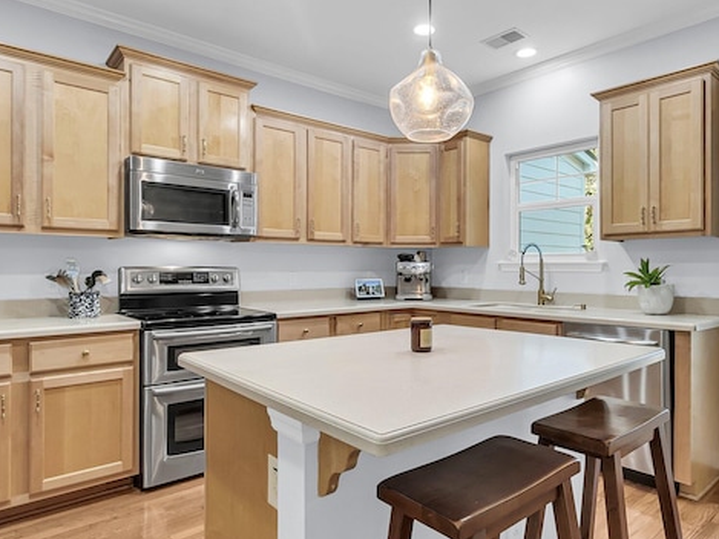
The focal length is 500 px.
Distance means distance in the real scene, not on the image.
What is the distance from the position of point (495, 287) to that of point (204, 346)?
249 cm

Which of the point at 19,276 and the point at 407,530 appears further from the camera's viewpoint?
the point at 19,276

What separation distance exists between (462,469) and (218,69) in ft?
11.5

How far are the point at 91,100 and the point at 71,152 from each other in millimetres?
326

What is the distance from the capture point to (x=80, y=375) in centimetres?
266

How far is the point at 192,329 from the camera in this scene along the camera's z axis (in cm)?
297

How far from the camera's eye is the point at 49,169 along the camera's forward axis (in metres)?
2.82

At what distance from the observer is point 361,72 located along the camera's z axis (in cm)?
414

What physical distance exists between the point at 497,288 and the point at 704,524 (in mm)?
2317

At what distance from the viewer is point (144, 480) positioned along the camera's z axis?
9.26 ft

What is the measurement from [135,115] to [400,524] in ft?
9.22

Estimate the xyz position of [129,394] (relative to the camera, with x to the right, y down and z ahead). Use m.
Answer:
(-1.24, 0.68, 2.81)

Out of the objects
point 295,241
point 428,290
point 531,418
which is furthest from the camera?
point 428,290

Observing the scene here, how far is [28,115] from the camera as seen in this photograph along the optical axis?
277 cm

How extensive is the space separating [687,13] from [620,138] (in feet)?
2.85

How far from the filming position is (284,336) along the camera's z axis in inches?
134

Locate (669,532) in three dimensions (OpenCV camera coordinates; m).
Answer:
(1.00, 0.85, 1.56)

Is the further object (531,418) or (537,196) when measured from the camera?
(537,196)

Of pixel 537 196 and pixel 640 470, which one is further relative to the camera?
pixel 537 196

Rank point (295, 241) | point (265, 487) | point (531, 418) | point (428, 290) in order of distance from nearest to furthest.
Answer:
point (265, 487)
point (531, 418)
point (295, 241)
point (428, 290)

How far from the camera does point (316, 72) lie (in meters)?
4.15

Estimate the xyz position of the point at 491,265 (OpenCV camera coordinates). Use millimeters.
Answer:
(1166, -33, 4378)

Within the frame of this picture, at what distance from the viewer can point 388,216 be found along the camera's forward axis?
442cm
